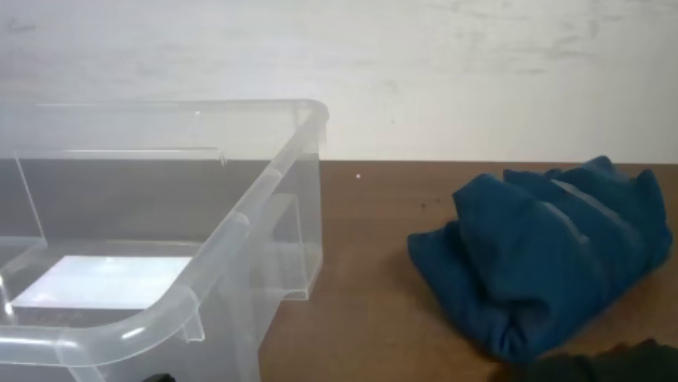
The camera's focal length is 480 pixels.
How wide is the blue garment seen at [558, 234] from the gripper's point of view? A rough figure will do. Approx. 0.11 meters
